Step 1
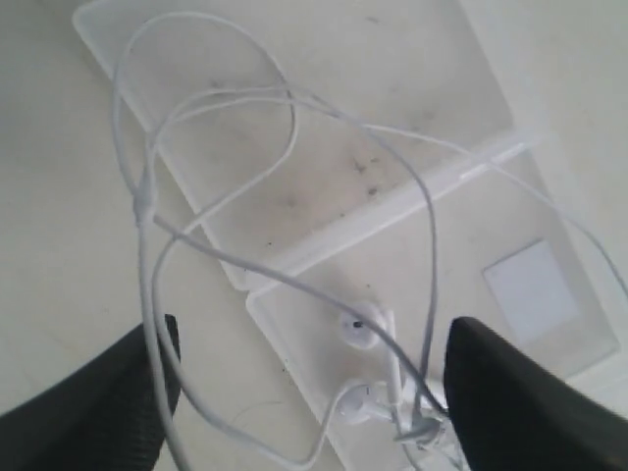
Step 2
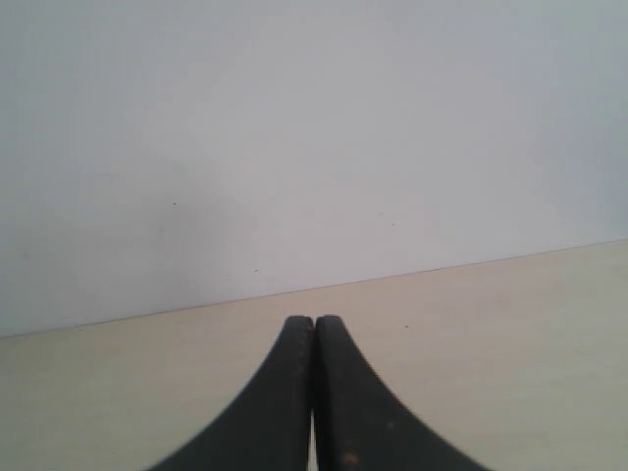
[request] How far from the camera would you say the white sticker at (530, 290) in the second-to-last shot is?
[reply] 0.175m
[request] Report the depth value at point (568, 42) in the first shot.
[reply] 0.164m
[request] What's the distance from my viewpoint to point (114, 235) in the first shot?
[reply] 0.163m
